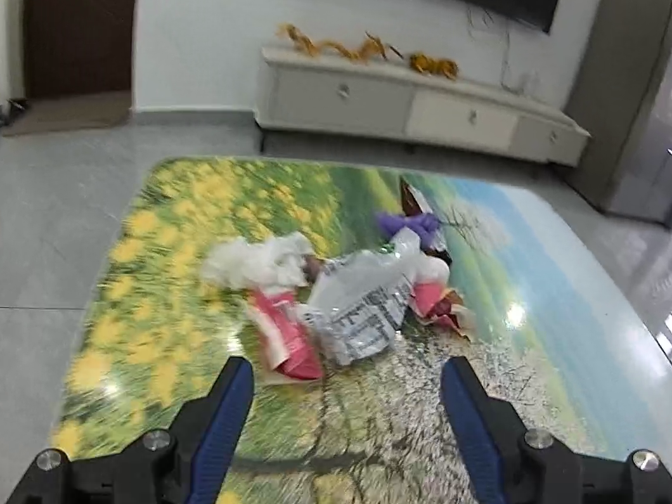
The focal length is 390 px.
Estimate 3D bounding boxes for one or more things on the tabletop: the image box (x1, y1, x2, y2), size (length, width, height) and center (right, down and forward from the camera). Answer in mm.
red plastic wrapper: [247, 289, 323, 381], [70, 35, 29], [-37, 57, 258] mm
clear plastic bag: [303, 228, 448, 366], [125, 60, 54], [31, 31, 290] mm
red plastic wrapper: [410, 282, 476, 337], [65, 28, 30], [89, 45, 307] mm

